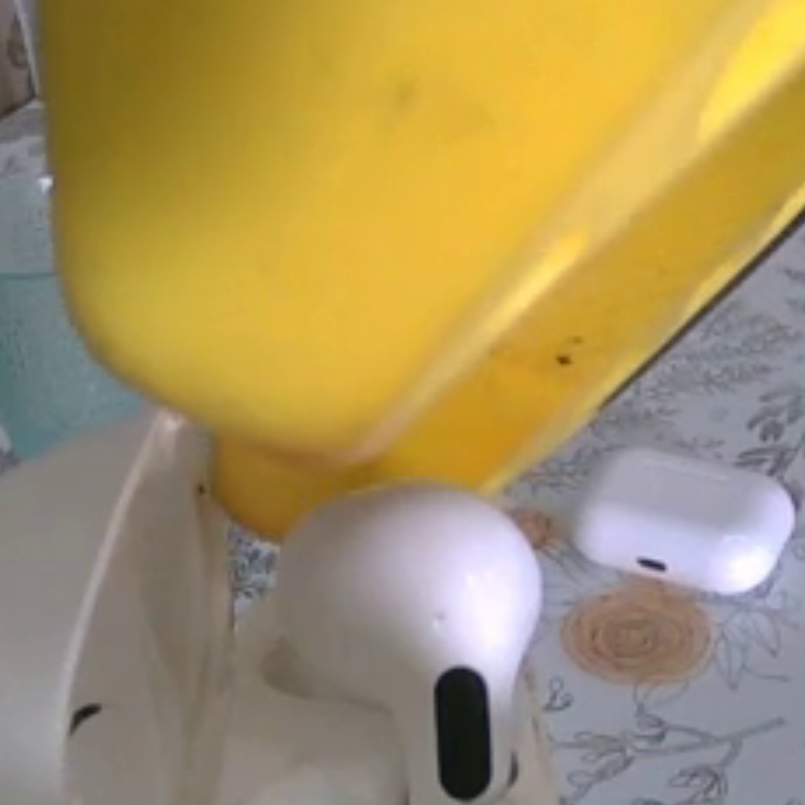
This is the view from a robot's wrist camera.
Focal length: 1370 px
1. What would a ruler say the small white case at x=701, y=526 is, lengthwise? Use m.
0.055 m
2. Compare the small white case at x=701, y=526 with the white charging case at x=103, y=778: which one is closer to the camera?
the white charging case
